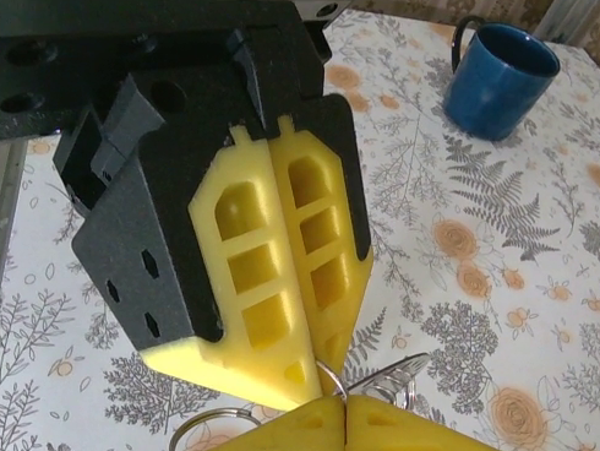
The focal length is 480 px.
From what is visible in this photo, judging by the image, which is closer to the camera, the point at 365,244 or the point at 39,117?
the point at 39,117

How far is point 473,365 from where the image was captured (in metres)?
0.320

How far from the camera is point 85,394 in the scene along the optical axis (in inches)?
10.25

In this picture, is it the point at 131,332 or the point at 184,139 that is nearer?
the point at 184,139

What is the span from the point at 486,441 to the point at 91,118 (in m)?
0.293

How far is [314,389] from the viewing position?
0.106 meters

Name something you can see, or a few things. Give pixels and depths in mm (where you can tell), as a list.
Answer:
- keyring (334, 376)
- blue mug (500, 79): 431 mm

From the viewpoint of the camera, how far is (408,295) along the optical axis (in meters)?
0.345

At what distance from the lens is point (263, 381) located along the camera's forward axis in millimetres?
97

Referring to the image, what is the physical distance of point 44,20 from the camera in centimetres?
7.2

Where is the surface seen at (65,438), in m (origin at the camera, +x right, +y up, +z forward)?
(-0.118, -0.107, 0.245)

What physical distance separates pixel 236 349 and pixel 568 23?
2.792ft

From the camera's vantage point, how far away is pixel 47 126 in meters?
0.097

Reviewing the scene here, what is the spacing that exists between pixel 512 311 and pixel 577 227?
0.475ft

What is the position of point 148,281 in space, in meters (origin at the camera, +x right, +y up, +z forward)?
(-0.028, -0.010, 0.091)

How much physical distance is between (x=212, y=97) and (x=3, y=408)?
23.6 centimetres

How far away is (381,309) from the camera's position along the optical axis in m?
0.333

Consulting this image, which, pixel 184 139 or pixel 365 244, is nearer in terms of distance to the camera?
pixel 184 139
